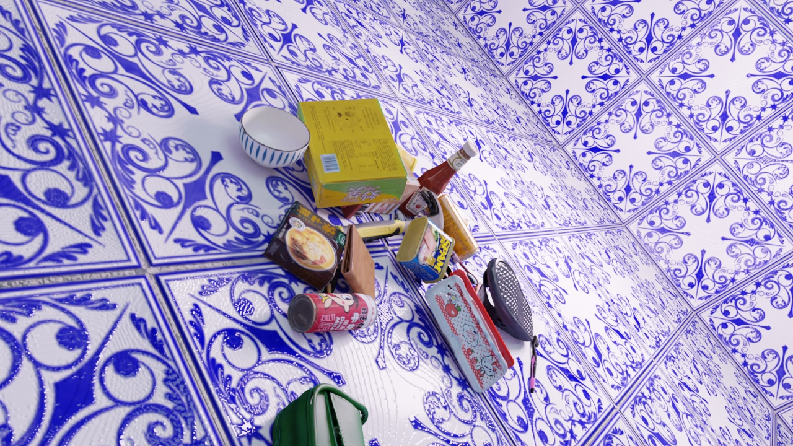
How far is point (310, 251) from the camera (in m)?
0.851
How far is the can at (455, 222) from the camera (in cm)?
124.3
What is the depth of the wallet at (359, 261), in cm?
91.2
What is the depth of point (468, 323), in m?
0.983
